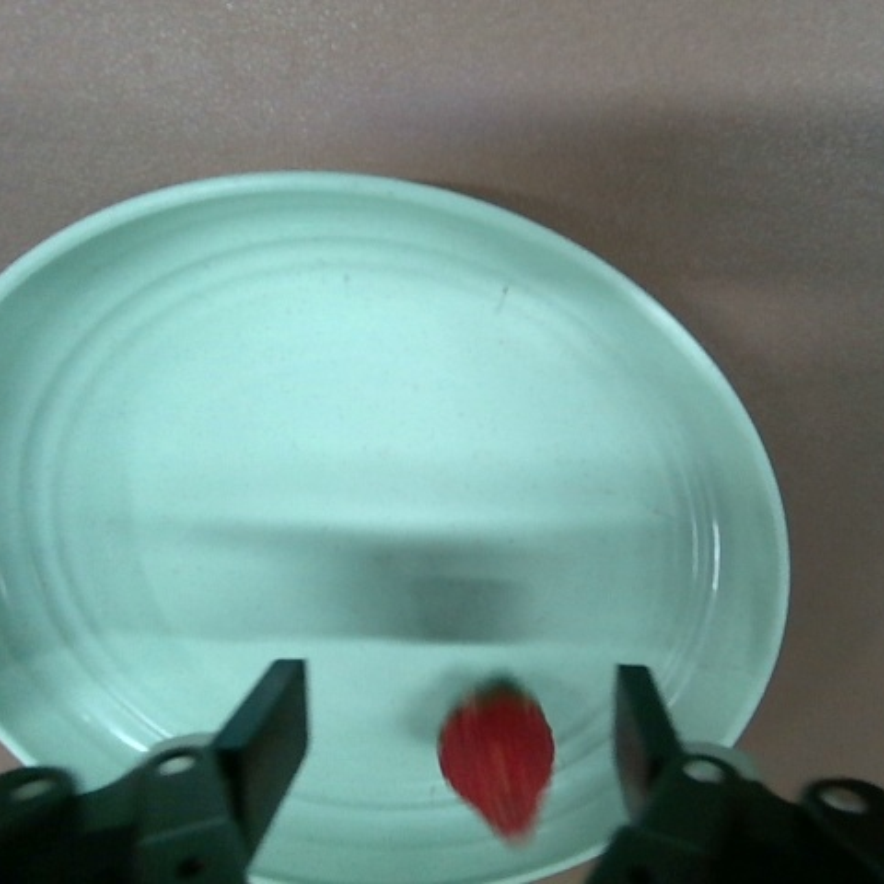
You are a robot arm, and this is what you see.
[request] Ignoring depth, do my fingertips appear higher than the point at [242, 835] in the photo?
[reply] Yes.
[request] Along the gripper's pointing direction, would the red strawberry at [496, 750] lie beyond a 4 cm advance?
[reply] No.
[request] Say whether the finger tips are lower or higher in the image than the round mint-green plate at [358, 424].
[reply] Lower.
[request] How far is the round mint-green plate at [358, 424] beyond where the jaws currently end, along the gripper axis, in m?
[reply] 0.008 m.
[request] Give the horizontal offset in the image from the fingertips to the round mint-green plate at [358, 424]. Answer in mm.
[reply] Left: 24 mm.
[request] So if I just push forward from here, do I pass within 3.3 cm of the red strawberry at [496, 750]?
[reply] Yes.
